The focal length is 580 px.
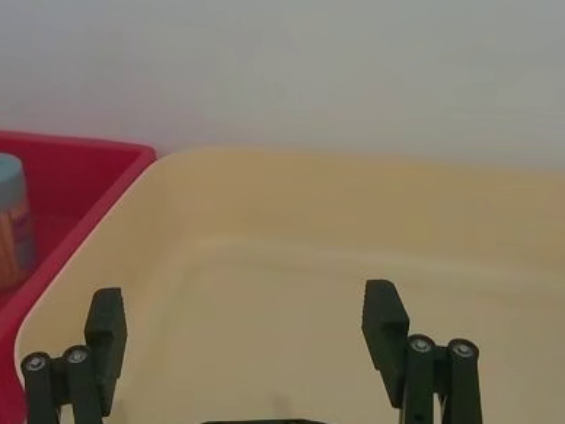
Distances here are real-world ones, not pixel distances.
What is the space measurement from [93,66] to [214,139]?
10.4cm

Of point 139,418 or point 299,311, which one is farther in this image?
point 299,311

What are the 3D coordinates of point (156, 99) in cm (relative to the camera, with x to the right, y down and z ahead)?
(-9.2, -8.2, 41.1)

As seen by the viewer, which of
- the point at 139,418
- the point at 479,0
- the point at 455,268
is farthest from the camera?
the point at 455,268

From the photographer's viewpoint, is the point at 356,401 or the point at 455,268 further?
the point at 455,268

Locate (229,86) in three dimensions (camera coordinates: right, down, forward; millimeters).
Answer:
(-38, -89, 400)

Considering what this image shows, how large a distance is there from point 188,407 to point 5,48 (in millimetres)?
292

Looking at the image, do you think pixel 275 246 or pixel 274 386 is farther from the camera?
pixel 275 246

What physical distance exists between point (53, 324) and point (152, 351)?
0.326 feet

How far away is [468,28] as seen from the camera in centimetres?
36.3

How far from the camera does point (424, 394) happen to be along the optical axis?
5.75 inches

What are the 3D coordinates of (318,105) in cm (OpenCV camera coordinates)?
(2.4, -7.4, 40.0)

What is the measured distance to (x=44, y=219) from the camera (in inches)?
17.09

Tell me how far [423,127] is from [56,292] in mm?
263

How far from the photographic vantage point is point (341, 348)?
0.349m

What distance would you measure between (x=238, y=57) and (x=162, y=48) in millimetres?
54

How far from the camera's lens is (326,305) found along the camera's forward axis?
0.381 m

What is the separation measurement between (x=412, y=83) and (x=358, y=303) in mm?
148

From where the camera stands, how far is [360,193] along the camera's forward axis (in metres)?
0.403

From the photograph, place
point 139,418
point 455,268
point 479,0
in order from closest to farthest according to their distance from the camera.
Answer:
point 139,418
point 479,0
point 455,268

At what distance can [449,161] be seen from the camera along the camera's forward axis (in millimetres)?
408

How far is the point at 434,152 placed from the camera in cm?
40.6

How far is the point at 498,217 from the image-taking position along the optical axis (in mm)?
392
